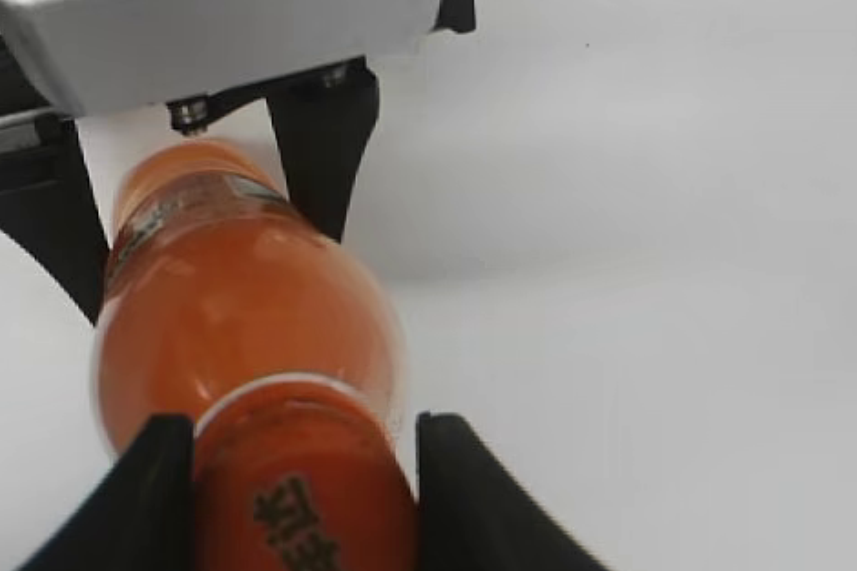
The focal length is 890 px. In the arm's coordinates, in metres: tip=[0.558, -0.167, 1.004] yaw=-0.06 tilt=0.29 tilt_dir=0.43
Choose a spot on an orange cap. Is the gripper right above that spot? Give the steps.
Orange cap: pixel (303, 528)
Going straight down, the gripper lands at: (307, 490)
Error right in the image ≈ -0.005 m
Error up in the image ≈ 0.004 m
Image right, in the arm's axes = (cos(yaw), sin(yaw)) = (cos(-0.06), sin(-0.06)) = (0.998, -0.060)
Image up, in the arm's axes = (-sin(yaw), cos(yaw)) = (0.060, 0.998)
Move = error right × image right + error up × image up = -0.005 × (0.998, -0.060) + 0.004 × (0.060, 0.998) = (-0.005, 0.004) m
New position = tip + move = (0.558, -0.167) + (-0.005, 0.004) = (0.553, -0.163) m
Distance to move = √((-0.005)² + 0.004²) = 0.006 m
Lined up (within 0.02 m)? 0.006 < 0.02, so yes
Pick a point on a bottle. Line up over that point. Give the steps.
Bottle: pixel (239, 300)
Going straight down, the gripper lands at: (307, 490)
Error right in the image ≈ -0.003 m
Error up in the image ≈ 0.019 m
Image right, in the arm's axes = (cos(yaw), sin(yaw)) = (cos(-0.06), sin(-0.06)) = (0.998, -0.060)
Image up, in the arm's axes = (-sin(yaw), cos(yaw)) = (0.060, 0.998)
Move = error right × image right + error up × image up = -0.003 × (0.998, -0.060) + 0.019 × (0.060, 0.998) = (-0.002, 0.019) m
New position = tip + move = (0.558, -0.167) + (-0.002, 0.019) = (0.556, -0.148) m
Distance to move = √((-0.002)² + 0.019²) = 0.019 m
Lined up before the move (within 0.02 m)? 0.019 < 0.02, so yes
